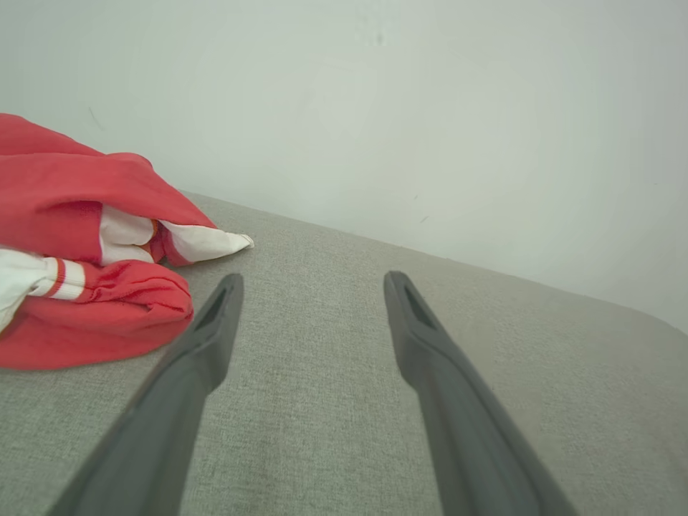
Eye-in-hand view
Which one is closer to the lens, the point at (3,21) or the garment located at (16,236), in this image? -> the garment located at (16,236)
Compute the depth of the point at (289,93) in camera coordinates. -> about 561 millimetres
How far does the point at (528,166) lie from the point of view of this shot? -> about 654 millimetres
